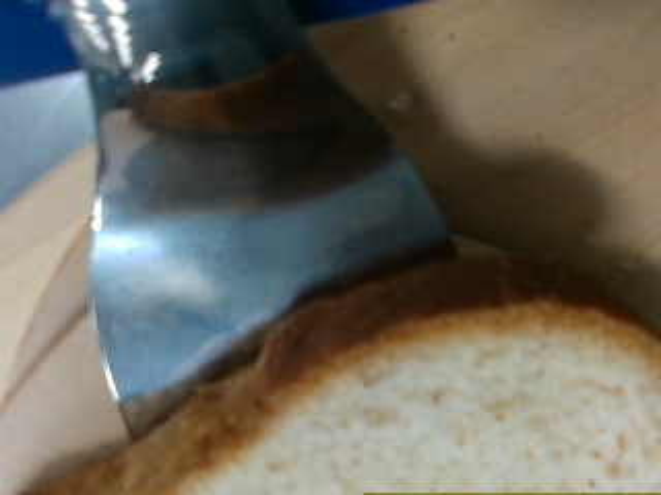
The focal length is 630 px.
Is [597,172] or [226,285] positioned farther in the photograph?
[597,172]

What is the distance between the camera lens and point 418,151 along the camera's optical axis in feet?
0.318

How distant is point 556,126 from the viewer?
0.318ft

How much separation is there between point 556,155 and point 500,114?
0.012 meters

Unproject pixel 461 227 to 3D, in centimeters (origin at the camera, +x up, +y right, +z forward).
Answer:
(0.3, 2.0, 10.2)

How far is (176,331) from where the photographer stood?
0.081m

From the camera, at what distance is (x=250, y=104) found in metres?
0.081

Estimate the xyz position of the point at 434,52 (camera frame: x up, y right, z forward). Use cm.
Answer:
(2.8, 1.4, 9.1)

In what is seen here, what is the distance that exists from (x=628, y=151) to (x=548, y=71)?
0.062 ft

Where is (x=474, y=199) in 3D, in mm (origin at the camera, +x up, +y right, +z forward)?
(7, 21, 100)

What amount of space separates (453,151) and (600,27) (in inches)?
1.06

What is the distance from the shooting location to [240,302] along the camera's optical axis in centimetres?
8.0

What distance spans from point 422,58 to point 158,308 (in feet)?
0.167

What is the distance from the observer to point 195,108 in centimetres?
8.0

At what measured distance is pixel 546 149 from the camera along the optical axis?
0.098 meters

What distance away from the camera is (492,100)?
9.5cm

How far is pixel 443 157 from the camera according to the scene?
0.320ft

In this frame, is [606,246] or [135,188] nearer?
[135,188]

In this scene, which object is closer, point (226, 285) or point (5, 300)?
point (226, 285)

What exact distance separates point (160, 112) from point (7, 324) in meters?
0.049
